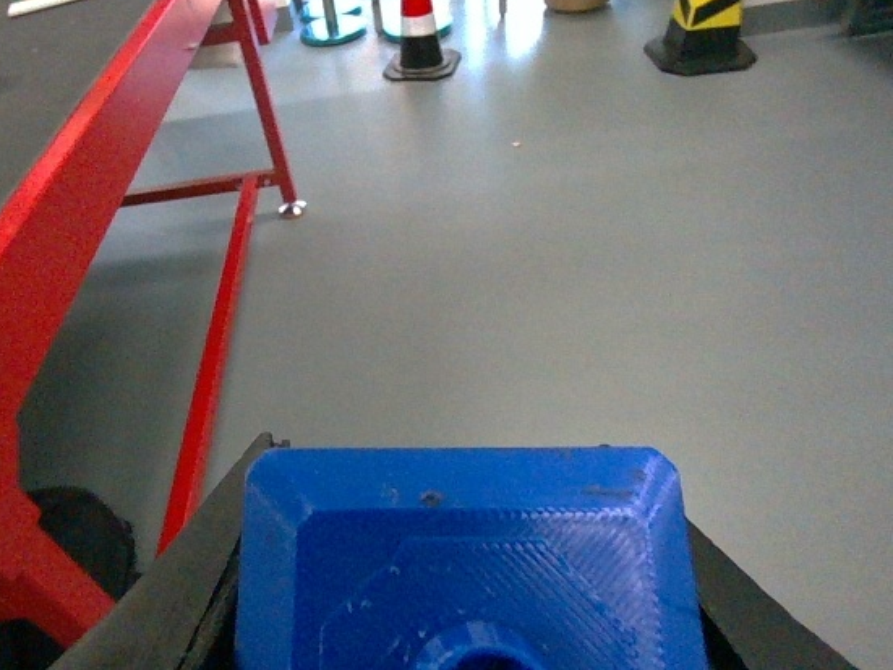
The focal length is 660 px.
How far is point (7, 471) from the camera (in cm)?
50.9
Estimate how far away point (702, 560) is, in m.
0.072
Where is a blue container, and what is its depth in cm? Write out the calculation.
Pixel: (462, 557)
Endpoints: (242, 558), (689, 558)
Apparent size = 689 - 242 = 447 px
Physical size ≈ 4.4 cm
Depth = focal length × physical size / apparent size = 660 × 4.4 / 447 = 6.5 cm
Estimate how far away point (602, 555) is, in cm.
6.2
